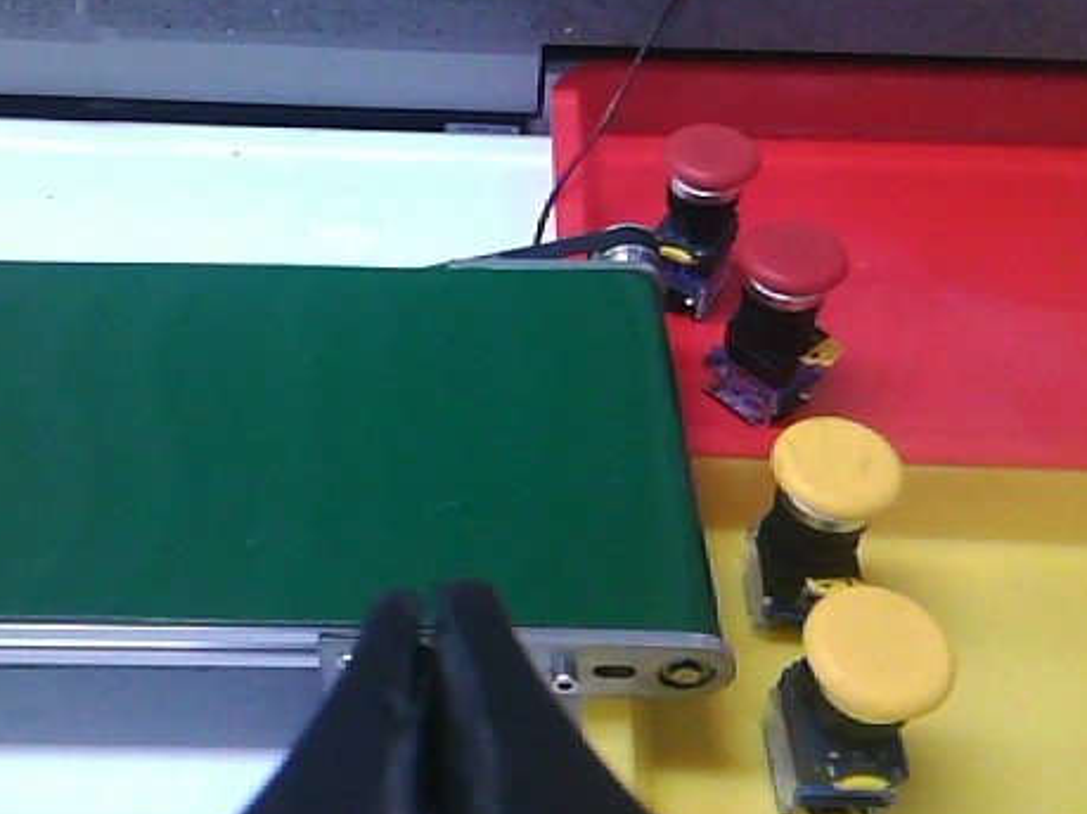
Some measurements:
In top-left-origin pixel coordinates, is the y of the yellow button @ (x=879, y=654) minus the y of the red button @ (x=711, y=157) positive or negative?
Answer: Positive
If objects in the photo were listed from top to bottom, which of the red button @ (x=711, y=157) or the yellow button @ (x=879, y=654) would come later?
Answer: The yellow button
